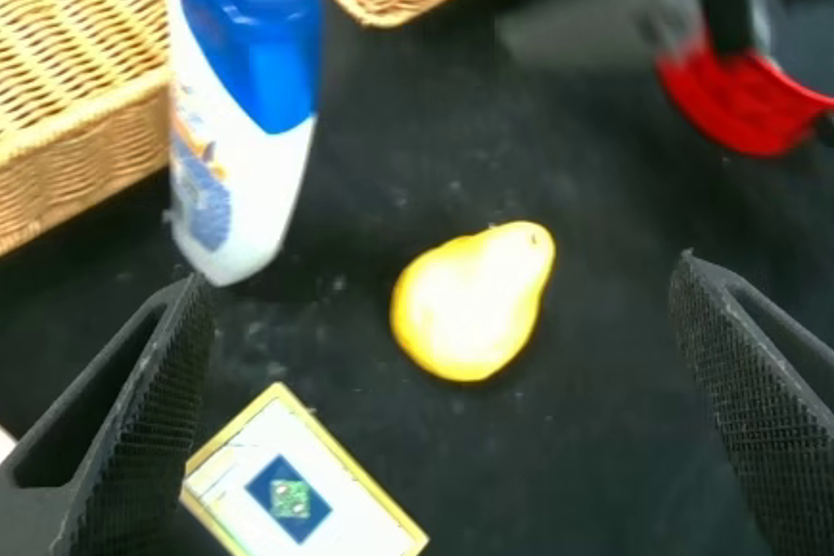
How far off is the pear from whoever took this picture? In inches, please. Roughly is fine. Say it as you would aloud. Eleven inches.
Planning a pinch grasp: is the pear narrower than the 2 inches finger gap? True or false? False.
